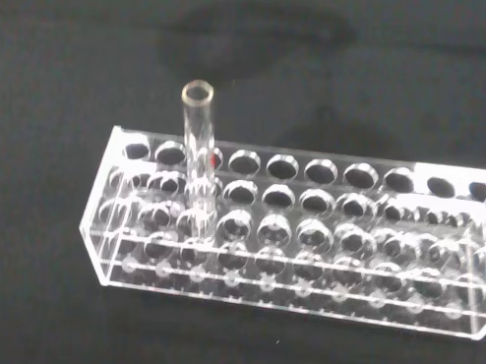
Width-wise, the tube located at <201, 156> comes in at 1.5 cm.
